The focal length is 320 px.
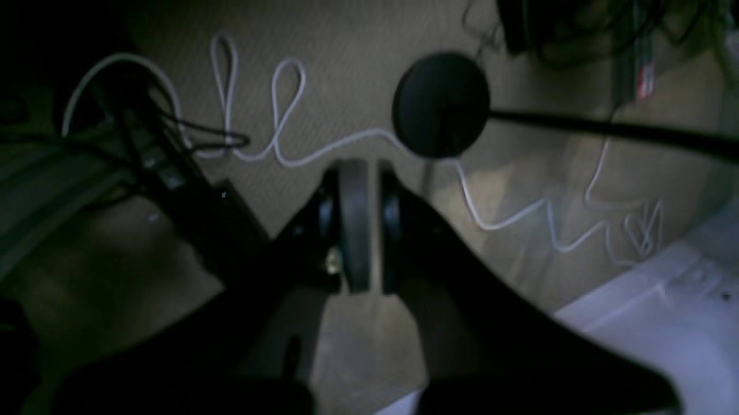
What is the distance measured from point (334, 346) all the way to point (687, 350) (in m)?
1.148

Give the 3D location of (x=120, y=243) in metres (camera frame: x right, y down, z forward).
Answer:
(-0.466, 0.066, 0.586)

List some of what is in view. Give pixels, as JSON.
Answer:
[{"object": "white cable", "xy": [291, 163]}]

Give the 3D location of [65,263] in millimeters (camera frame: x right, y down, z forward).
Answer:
(-554, 101, 567)

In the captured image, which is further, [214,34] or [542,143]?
[542,143]

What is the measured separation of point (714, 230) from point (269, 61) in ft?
5.673

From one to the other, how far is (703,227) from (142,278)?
1.915 meters

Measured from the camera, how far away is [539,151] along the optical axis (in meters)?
0.852

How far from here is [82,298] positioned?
1.961 ft

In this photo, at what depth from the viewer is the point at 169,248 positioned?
2.030 ft

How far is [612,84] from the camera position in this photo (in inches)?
33.52

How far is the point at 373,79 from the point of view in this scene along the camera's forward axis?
63.5cm

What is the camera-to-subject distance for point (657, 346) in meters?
1.044

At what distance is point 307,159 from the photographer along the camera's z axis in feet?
2.139

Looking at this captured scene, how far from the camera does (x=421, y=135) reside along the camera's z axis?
27.19 inches

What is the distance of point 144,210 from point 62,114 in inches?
7.39

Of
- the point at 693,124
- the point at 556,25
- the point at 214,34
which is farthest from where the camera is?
the point at 693,124
